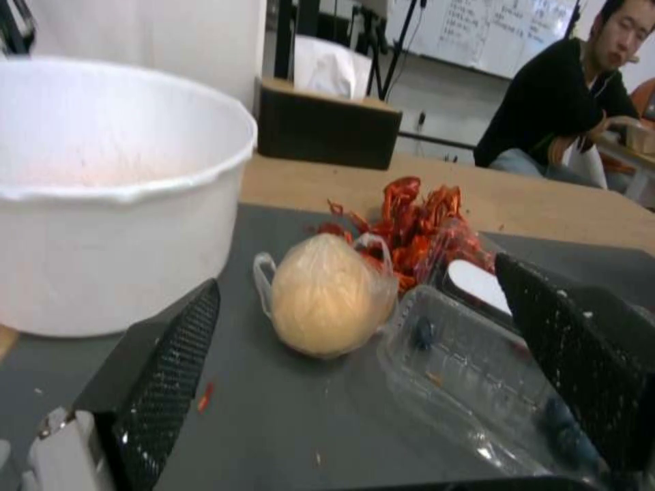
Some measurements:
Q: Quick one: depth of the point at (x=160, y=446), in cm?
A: about 8 cm
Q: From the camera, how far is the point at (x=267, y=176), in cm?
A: about 45 cm
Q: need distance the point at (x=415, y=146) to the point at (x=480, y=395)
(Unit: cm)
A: about 281 cm
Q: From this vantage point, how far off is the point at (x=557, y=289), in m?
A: about 0.09 m
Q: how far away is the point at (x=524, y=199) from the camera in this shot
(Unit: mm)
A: about 617 mm
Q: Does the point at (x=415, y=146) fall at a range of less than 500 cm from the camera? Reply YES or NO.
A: YES
